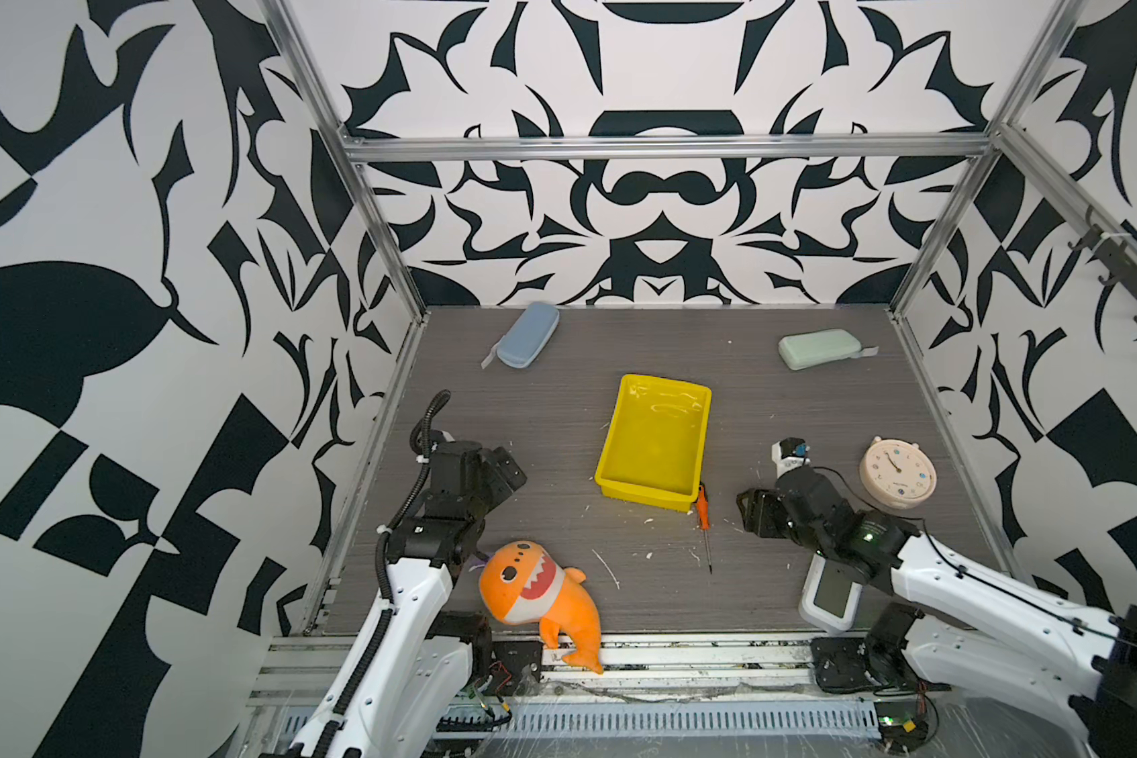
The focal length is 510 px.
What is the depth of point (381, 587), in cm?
51.5
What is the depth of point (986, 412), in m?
0.970
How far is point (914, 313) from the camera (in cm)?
124.7
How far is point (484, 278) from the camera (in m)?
1.215
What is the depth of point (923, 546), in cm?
55.9
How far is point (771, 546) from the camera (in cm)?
87.4
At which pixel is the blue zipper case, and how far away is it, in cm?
(522, 342), 113.9 cm
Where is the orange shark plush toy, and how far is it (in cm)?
(521, 585), 74.6 cm
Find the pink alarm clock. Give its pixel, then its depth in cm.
(899, 473), 93.0 cm
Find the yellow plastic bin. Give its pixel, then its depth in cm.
(653, 455), 97.9 cm
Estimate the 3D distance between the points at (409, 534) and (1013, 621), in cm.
61.6
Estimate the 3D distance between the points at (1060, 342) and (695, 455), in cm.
61.4
